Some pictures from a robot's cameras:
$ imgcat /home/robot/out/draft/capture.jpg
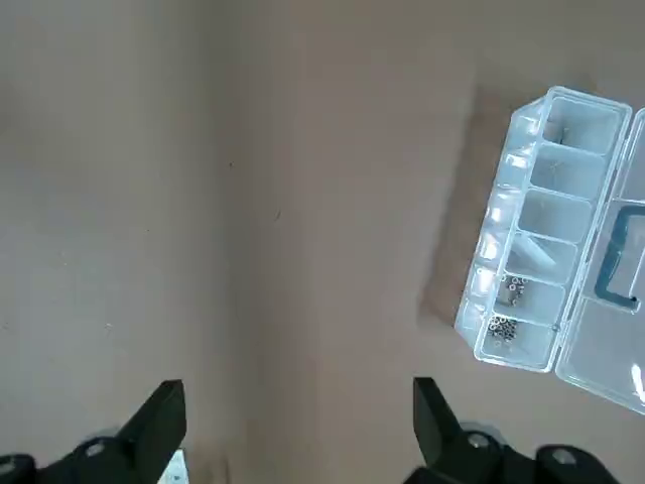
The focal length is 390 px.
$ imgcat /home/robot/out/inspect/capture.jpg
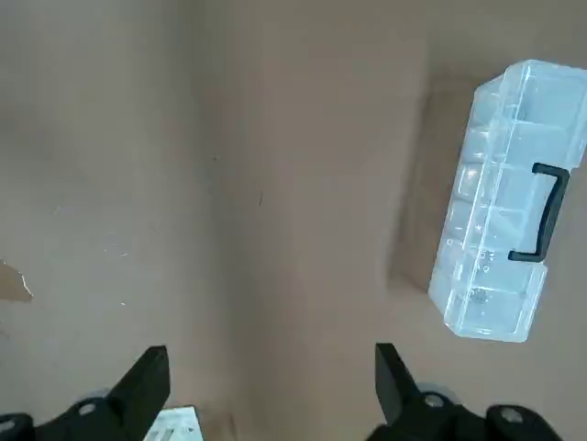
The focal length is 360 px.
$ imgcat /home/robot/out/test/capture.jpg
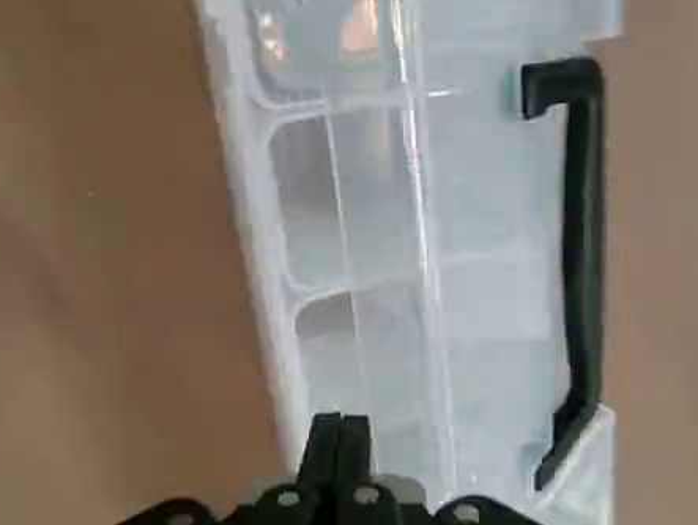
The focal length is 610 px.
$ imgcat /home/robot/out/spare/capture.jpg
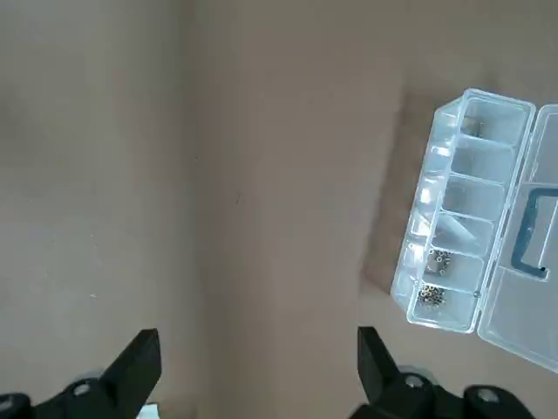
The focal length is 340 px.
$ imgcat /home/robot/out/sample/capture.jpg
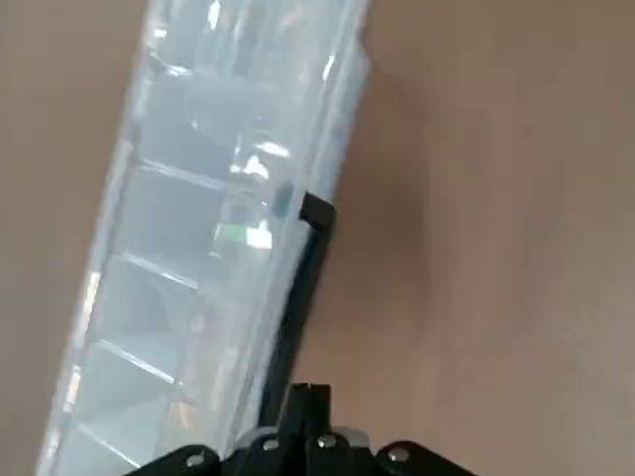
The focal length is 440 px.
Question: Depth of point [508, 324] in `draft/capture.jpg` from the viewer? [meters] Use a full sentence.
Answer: Point [508, 324] in `draft/capture.jpg` lies at roughly 0.581 m from the camera.

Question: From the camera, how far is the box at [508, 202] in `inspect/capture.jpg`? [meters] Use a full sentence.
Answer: Seen from the camera, the box at [508, 202] in `inspect/capture.jpg` lies at a depth of 0.483 m.

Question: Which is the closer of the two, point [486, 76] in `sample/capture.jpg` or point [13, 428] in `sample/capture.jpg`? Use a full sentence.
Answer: Of point [13, 428] in `sample/capture.jpg` and point [486, 76] in `sample/capture.jpg`, the one nearer the lens is point [486, 76] in `sample/capture.jpg`.

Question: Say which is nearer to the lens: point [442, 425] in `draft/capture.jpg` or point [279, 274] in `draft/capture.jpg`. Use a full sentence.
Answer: From the camera's viewpoint, the closer of point [442, 425] in `draft/capture.jpg` and point [279, 274] in `draft/capture.jpg` is point [442, 425] in `draft/capture.jpg`.

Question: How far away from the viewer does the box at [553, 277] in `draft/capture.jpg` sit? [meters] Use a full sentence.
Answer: The z-distance from the camera to the box at [553, 277] in `draft/capture.jpg` is 0.513 m.

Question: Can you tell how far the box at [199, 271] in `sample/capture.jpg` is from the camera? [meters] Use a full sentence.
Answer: In camera coordinates, the box at [199, 271] in `sample/capture.jpg` has a depth of 0.247 m.

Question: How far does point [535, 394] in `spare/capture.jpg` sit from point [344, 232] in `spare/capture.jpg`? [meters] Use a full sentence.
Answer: The distance separating point [344, 232] in `spare/capture.jpg` and point [535, 394] in `spare/capture.jpg` is roughly 0.488 m.

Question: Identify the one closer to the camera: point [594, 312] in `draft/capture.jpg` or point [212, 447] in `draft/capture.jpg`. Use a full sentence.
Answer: Between point [594, 312] in `draft/capture.jpg` and point [212, 447] in `draft/capture.jpg`, the lens is nearest to point [594, 312] in `draft/capture.jpg`.

